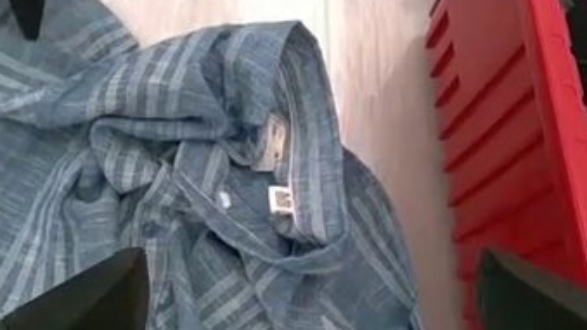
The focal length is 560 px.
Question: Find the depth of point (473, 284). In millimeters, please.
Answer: 488 millimeters

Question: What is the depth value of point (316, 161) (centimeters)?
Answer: 44.6 centimeters

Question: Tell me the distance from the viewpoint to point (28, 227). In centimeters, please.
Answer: 44.9 centimeters

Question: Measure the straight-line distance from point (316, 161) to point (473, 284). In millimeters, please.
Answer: 178 millimeters

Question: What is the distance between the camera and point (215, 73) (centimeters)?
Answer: 41.5 centimeters

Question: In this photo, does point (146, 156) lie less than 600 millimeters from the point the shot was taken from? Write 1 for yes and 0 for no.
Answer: 1

